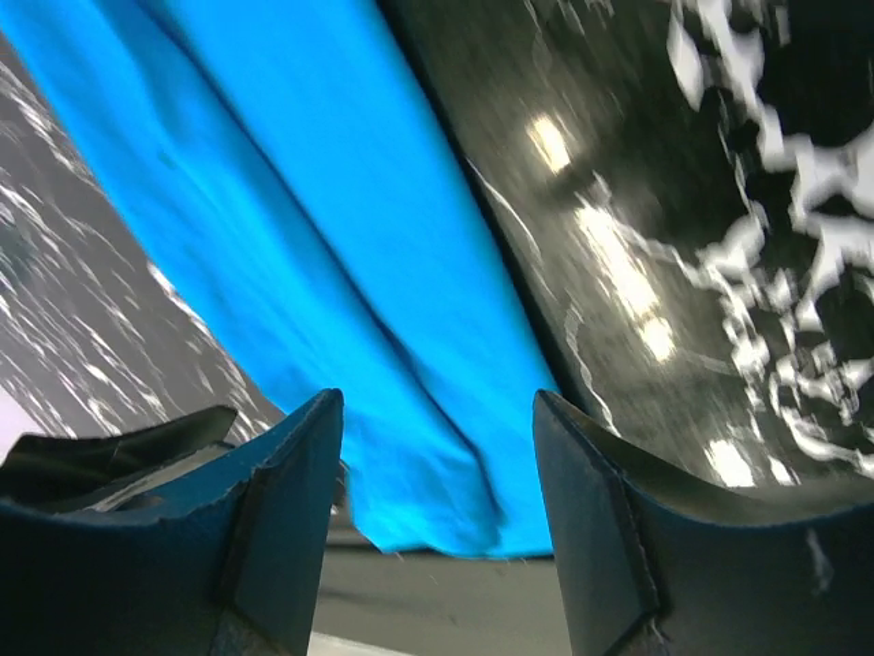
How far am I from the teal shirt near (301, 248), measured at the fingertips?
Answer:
That's about 11.0 cm.
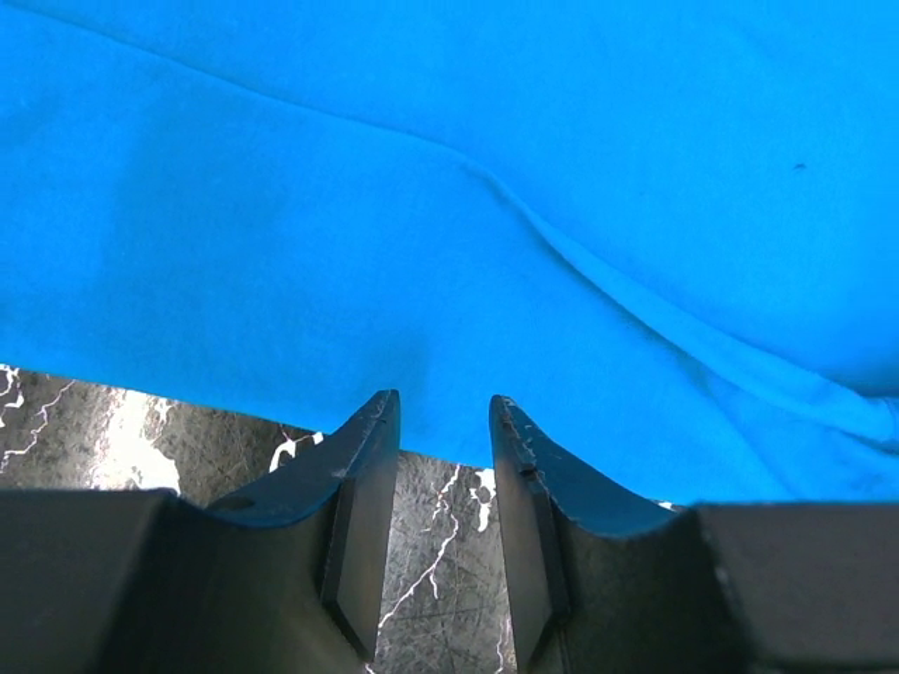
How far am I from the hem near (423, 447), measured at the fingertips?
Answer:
That's about 6.7 cm.
